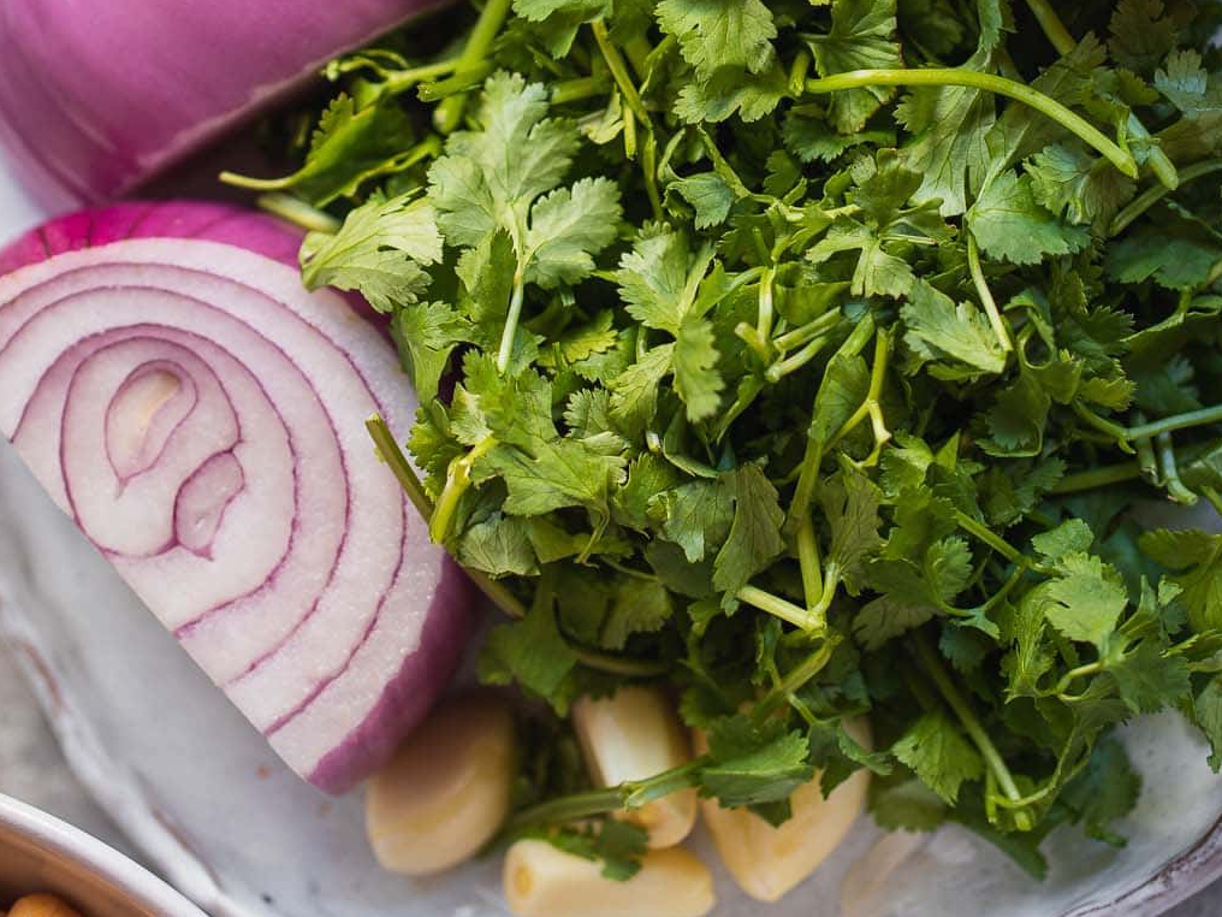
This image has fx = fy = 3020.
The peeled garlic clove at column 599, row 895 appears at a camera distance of 37.1 cm.
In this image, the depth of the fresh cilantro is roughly 34.2 cm.
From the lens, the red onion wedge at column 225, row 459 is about 36.6 cm away.
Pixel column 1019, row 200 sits 33.9 cm from the camera.
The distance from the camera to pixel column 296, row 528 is 36.5 cm.
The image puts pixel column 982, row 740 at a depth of 35.3 cm.
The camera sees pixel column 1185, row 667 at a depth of 34.0 cm.
